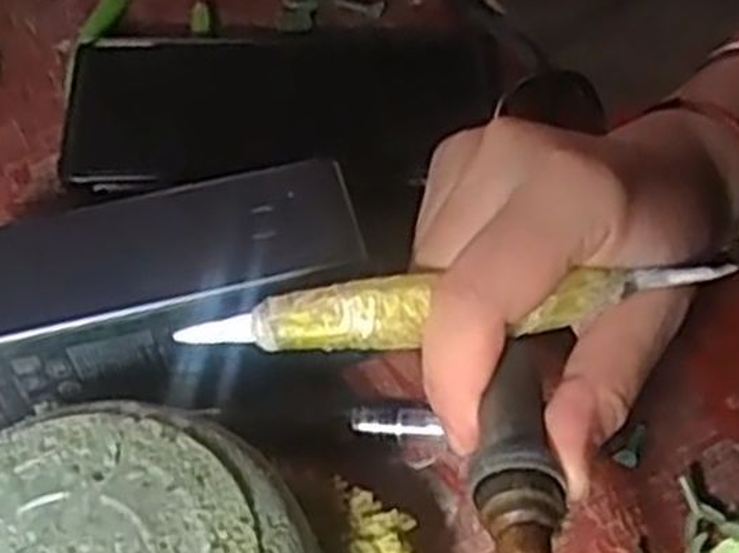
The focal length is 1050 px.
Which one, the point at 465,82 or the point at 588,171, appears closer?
the point at 588,171

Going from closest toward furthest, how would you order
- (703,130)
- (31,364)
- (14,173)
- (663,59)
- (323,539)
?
(323,539) → (31,364) → (703,130) → (14,173) → (663,59)

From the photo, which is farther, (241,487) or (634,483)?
(634,483)

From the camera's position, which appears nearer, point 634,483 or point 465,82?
point 634,483

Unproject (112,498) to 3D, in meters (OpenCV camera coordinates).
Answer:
(-0.060, 0.052, 0.250)

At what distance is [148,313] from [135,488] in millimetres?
73

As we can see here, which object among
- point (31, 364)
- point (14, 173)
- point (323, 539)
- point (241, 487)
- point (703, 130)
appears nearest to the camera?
point (241, 487)

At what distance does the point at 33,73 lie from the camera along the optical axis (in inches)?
18.57

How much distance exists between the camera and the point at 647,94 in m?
1.62

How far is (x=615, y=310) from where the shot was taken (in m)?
0.28

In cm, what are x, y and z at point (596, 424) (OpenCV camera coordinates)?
(5.7, 3.7, 26.1)

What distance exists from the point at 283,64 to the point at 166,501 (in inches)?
9.79

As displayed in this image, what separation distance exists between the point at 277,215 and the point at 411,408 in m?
0.07

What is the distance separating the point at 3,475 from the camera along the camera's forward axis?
0.842 ft

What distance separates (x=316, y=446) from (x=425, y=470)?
35 millimetres

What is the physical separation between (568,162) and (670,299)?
5.2 cm

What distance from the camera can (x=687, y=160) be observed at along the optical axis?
32.4cm

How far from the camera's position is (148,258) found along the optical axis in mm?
322

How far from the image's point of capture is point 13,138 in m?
0.44

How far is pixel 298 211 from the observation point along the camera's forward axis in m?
0.33

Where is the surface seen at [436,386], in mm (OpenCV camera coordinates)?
(17, 29, 273)

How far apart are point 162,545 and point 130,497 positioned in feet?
0.05

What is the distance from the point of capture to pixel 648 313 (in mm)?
285
